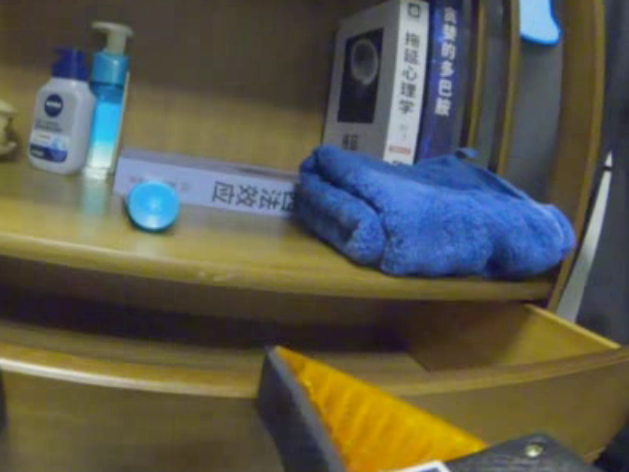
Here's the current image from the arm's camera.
- farther from camera: the point at x=468, y=154 or the point at x=261, y=79? Format: JSON
- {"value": "point at x=261, y=79"}
- Relative to the camera, is the point at x=82, y=240 farther off than the point at x=480, y=304? Format: JSON
- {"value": false}
- How far is the point at x=463, y=263 from me, looking through this camera? In millimeters, please. Format: JSON
- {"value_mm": 326}
- Distance, the point at x=31, y=7 to the point at x=463, y=263? In millimeters, please. Format: JSON
- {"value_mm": 547}
